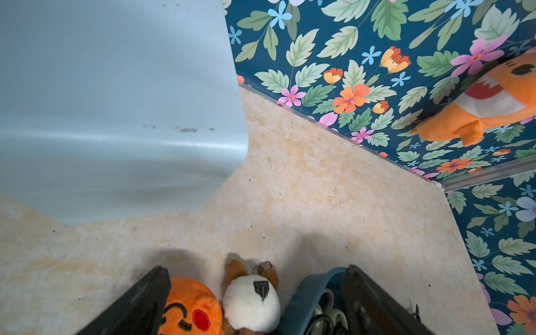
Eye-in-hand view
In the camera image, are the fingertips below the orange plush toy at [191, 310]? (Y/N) N
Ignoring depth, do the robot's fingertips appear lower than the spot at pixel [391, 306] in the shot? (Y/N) N
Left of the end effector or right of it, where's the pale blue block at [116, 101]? left
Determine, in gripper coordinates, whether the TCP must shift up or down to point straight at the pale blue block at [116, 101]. up
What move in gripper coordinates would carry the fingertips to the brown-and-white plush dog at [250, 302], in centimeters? 1.0 to the left / 13.0 down / 6.1 forward
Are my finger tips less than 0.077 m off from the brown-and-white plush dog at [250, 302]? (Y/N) N
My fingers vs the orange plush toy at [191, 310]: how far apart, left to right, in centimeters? 6.1 to the left
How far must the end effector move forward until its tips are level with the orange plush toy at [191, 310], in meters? 0.034
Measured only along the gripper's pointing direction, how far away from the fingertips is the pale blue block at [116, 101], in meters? 0.038
